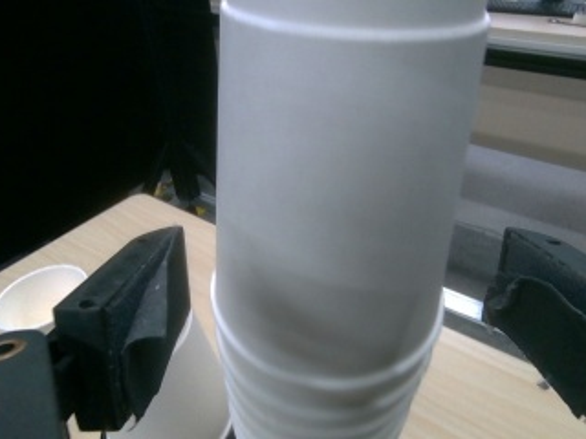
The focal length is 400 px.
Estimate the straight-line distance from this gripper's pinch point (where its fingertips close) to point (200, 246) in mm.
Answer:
539

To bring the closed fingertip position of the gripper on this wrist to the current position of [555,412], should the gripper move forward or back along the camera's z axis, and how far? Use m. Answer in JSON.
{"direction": "forward", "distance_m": 0.278}

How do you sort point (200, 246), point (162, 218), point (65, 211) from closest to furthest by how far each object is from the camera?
point (200, 246) < point (162, 218) < point (65, 211)

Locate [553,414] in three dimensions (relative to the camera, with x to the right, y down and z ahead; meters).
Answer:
(0.262, 0.196, 0.389)

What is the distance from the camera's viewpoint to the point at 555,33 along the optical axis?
3.734 ft

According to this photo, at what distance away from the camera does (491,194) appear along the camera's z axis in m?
1.73

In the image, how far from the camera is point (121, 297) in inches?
2.68

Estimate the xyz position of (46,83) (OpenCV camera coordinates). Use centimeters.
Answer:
(-46.6, -25.9, 76.1)

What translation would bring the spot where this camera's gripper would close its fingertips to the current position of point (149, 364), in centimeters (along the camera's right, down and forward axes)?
(-3.8, 2.0, -3.9)

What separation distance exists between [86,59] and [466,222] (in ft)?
4.62

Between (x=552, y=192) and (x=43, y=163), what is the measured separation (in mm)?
1887

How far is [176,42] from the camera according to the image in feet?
3.56

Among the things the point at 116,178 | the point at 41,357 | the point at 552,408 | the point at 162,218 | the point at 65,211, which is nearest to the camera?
the point at 41,357

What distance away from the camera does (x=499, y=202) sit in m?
1.69

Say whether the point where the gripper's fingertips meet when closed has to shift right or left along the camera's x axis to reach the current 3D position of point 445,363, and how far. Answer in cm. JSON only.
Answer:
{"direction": "right", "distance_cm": 16.0}

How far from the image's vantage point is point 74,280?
1.456ft

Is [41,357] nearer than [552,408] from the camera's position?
Yes

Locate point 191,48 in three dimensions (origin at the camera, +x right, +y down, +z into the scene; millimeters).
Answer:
(-289, -488, 1137)

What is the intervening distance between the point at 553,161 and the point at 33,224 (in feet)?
5.00

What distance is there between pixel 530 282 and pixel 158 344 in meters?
0.07

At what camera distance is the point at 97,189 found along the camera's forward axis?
922mm

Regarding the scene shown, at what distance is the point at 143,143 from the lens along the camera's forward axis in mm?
1040

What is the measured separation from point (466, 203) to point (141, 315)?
179.9cm

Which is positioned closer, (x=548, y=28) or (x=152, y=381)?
(x=152, y=381)

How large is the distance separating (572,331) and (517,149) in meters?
1.54

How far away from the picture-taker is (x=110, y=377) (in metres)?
0.07

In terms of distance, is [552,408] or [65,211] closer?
[552,408]
